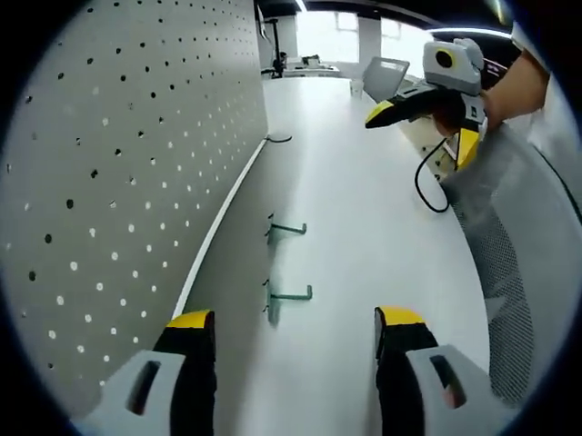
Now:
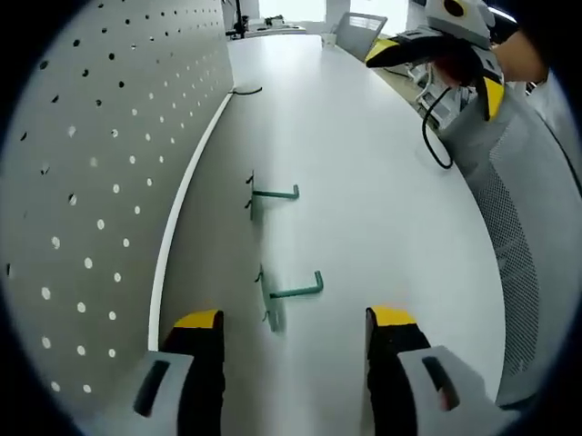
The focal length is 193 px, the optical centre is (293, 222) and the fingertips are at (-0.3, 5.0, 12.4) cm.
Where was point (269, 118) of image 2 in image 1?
[295, 165]
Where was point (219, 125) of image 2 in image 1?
[251, 171]
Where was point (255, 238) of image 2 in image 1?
[269, 257]
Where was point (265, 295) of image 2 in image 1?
[268, 295]
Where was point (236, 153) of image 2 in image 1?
[263, 194]
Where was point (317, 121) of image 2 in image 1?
[333, 171]
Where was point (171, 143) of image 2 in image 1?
[199, 176]
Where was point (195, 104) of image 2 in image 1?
[225, 144]
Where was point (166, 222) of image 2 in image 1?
[199, 248]
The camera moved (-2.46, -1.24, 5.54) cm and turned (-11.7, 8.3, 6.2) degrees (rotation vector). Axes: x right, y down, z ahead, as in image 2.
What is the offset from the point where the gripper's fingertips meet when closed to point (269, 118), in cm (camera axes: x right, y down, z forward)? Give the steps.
In image 1: (295, 165)
Lens distortion: too large to triangulate
Depth by eye ≈ 23.5 cm
Right of the camera ≈ -3.2 cm
Down from the camera ≈ -14.2 cm
From the fingertips = (right, down, depth) - fingertips = (-3.2, -14.2, 23.5) - (-0.3, 5.0, 12.4) = (-2.9, -19.2, 11.1) cm
Would closing now pinch that exact spot? no
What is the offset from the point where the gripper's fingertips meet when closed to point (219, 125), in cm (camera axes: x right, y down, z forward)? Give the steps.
In image 1: (251, 171)
Lens distortion: too large to triangulate
Depth by eye ≈ 23.3 cm
Right of the camera ≈ -10.4 cm
Down from the camera ≈ -13.6 cm
From the fingertips = (right, down, depth) - fingertips = (-10.4, -13.6, 23.3) - (-0.3, 5.0, 12.4) = (-10.1, -18.6, 10.9) cm
Would closing now pinch that exact spot? no
